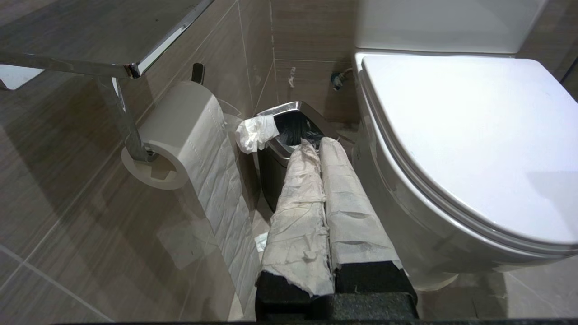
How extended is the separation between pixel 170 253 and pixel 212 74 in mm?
306

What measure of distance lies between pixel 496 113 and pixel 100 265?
0.640 metres

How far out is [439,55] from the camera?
2.420ft

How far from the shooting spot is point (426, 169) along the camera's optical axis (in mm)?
433

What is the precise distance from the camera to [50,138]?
229mm

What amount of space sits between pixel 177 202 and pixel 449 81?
56.8 centimetres

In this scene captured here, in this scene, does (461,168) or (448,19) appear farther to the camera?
(448,19)

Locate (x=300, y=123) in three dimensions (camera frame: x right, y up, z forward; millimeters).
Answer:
(39, 120, 831)

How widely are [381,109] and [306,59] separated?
0.586m

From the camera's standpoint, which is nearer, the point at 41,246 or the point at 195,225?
the point at 41,246

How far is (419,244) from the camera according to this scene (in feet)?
1.769

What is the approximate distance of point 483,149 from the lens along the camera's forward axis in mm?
460

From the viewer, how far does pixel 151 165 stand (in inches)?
10.60

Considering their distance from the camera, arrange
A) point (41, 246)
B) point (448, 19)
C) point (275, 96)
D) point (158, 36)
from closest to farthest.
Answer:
point (158, 36) < point (41, 246) < point (448, 19) < point (275, 96)

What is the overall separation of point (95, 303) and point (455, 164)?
1.607 feet

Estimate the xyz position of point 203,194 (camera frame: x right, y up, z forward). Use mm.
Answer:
(-83, -29, 296)

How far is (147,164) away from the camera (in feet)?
0.878

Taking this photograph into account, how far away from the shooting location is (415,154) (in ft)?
1.494

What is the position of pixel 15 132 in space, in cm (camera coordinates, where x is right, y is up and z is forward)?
(-18.7, 2.3, 20.3)

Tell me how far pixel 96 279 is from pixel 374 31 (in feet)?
2.416

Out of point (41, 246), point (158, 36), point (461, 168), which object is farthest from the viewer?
point (461, 168)

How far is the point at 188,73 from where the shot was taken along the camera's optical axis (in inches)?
16.88

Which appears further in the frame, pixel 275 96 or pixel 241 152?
pixel 275 96
